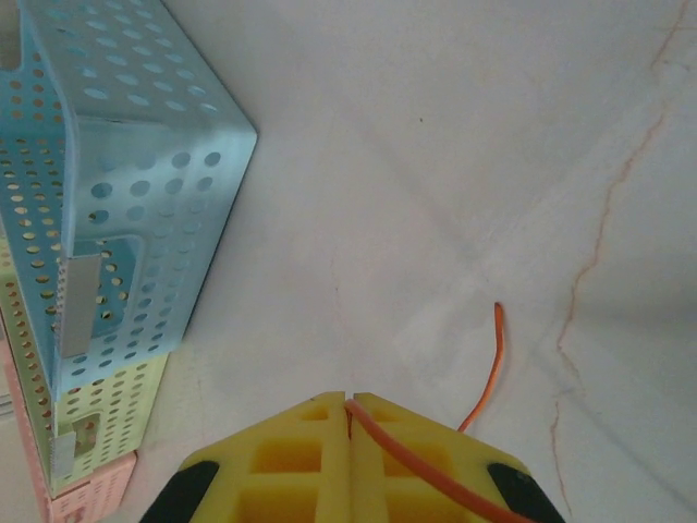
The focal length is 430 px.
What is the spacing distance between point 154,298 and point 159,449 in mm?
235

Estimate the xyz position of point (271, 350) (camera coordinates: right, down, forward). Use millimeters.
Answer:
(-40, 48, 230)

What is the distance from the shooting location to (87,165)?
0.507ft

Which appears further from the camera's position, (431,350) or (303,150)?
(303,150)

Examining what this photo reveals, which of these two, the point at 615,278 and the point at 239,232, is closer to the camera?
the point at 615,278

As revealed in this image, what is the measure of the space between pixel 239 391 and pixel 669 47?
10.04 inches

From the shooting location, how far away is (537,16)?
11.0cm

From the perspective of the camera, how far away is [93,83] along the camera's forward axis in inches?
6.40

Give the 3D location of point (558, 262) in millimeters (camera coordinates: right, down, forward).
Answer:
(57, 0, 115)

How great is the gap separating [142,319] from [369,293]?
0.527 ft

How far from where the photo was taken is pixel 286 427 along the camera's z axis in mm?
75

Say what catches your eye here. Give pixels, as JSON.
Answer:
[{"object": "orange wire", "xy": [499, 349]}]

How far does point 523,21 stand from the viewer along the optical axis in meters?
0.112

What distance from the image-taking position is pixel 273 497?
59 millimetres

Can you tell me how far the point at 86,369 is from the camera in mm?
254

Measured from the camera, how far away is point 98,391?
31.2cm

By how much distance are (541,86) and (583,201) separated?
0.032m

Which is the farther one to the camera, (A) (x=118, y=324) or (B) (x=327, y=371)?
(A) (x=118, y=324)
